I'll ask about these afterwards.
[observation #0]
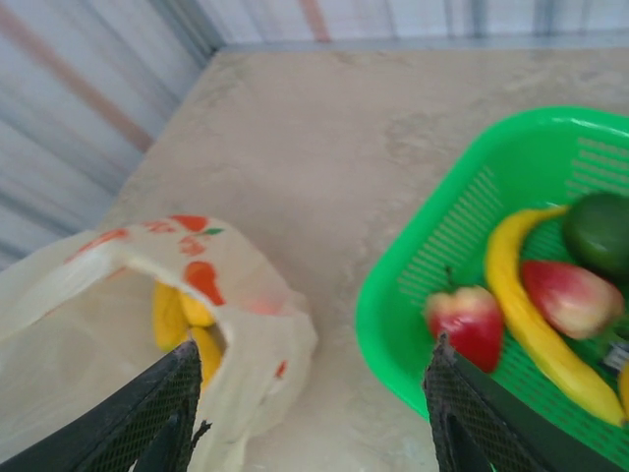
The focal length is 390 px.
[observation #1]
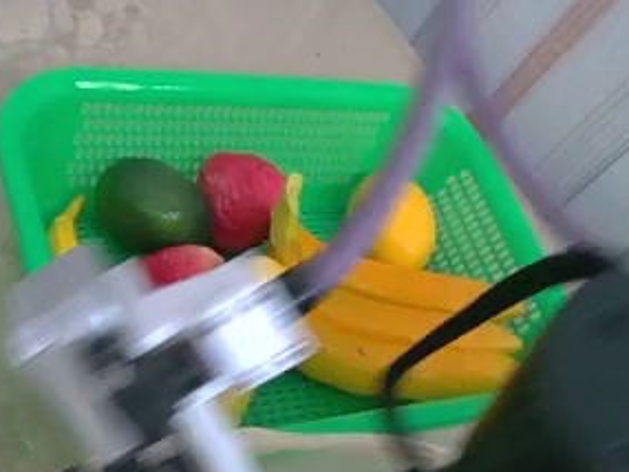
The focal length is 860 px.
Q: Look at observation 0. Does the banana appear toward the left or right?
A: Right
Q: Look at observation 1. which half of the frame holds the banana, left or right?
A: Left
